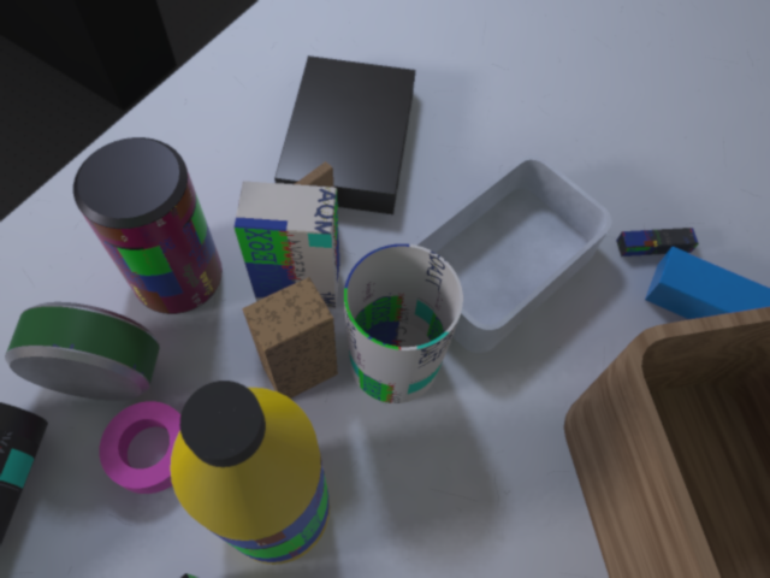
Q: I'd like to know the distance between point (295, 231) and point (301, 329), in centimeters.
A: 6.1
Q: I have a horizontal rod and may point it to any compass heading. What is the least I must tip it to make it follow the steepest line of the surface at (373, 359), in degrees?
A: 89
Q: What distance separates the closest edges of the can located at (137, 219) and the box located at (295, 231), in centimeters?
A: 2.8
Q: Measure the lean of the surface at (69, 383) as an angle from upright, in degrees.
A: 0
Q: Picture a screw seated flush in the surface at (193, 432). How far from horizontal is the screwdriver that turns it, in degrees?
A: 90
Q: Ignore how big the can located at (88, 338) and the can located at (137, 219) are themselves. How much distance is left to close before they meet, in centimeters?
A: 3.2
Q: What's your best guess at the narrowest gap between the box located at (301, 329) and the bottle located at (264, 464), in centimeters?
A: 3.5
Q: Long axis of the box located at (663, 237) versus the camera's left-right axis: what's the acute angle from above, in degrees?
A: 5
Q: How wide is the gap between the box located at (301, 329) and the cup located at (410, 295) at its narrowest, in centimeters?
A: 0.7
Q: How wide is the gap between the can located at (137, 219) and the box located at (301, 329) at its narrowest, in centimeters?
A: 6.5
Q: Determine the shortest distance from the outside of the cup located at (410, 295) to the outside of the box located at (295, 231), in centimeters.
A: 2.4
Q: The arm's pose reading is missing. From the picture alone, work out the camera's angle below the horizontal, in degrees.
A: 62
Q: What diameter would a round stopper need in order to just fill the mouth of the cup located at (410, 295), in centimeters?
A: 6.5
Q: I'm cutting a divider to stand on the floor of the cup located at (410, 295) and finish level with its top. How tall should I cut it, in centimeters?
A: 10.1
